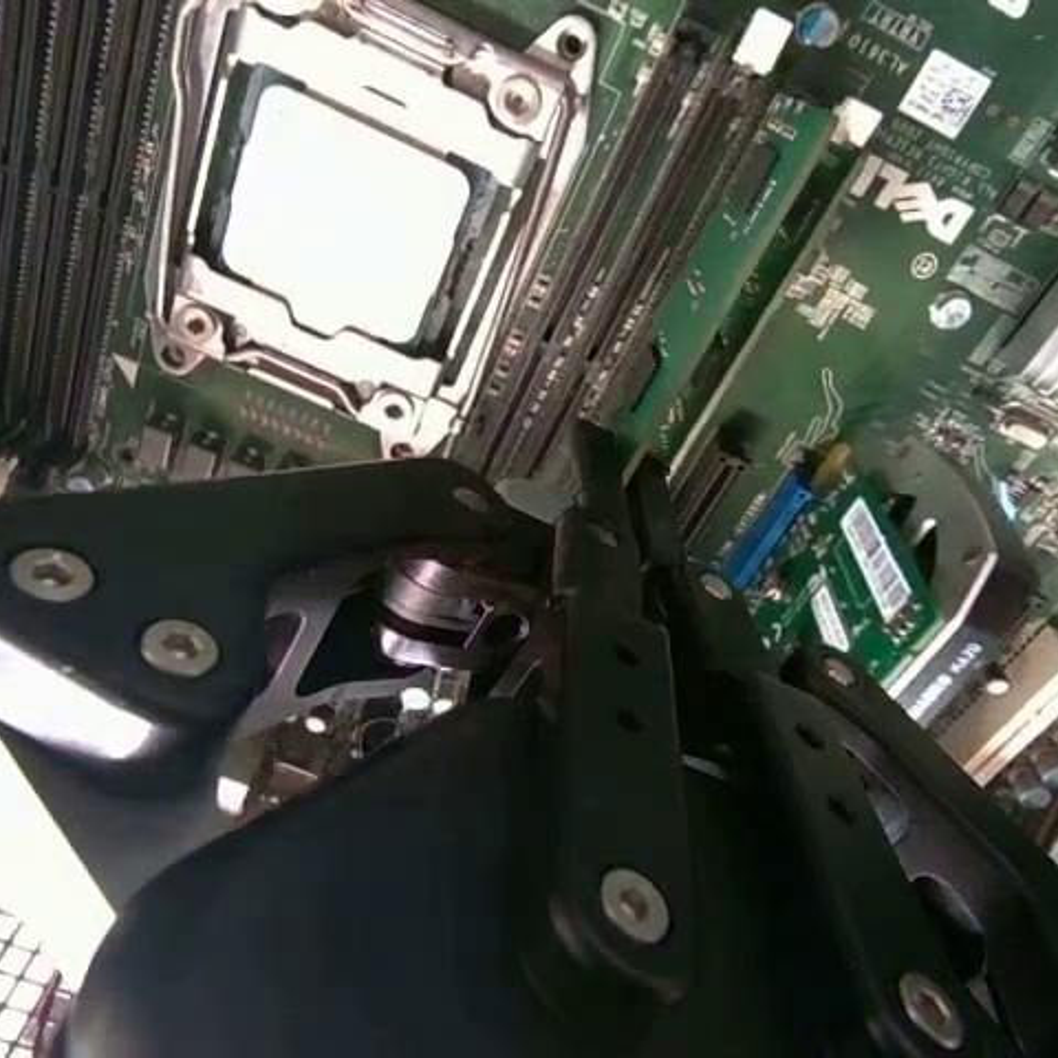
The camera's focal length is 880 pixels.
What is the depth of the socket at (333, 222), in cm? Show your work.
Physical size ≈ 7.8 cm
Edges: (160, 207), (540, 241)
Apparent size = √((540 - 160)² + (241 - 207)²) = 382 px
Depth = focal length × physical size / apparent size = 880 × 7.8 / 382 = 18.0 cm
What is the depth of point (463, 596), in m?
0.113
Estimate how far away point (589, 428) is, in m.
0.167
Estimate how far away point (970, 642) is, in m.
0.140
